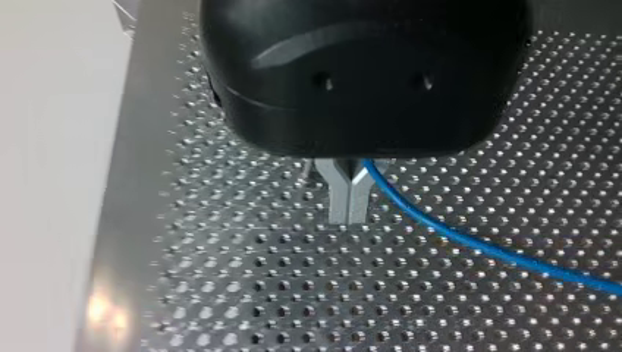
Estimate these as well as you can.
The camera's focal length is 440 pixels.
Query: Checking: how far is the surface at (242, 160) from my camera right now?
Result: 40.4 centimetres.
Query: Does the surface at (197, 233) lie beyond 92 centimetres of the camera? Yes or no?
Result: No.
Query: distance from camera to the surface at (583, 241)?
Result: 41.7 centimetres.
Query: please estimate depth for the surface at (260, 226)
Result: 38.1 centimetres.
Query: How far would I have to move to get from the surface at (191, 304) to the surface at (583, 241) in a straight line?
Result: 35.6 centimetres.
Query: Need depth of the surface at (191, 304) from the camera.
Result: 35.0 centimetres.
